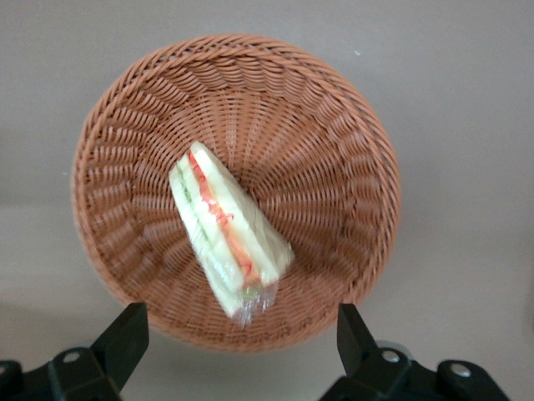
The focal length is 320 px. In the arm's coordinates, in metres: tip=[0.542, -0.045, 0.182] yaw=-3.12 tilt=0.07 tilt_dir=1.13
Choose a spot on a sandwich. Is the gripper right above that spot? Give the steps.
Sandwich: at (225, 225)
Where the gripper would land: (255, 254)
Offset right in the picture ≈ -0.025 m
Offset up in the picture ≈ 0.016 m
Picture right, in the arm's axes = (cos(yaw), sin(yaw)) = (cos(-3.12), sin(-3.12)) = (-1.000, -0.022)
Picture up, in the arm's axes = (-sin(yaw), cos(yaw)) = (0.022, -1.000)
Move = offset right × picture right + offset up × picture up = -0.025 × (-1.000, -0.022) + 0.016 × (0.022, -1.000) = (0.025, -0.015) m
Goal = tip + move = (0.542, -0.045) + (0.025, -0.015) = (0.567, -0.060) m
Length of the move = √(0.025² + (-0.015)²) = 0.029 m
Lined up (within 0.02 m)? 0.029 ≥ 0.02, so no
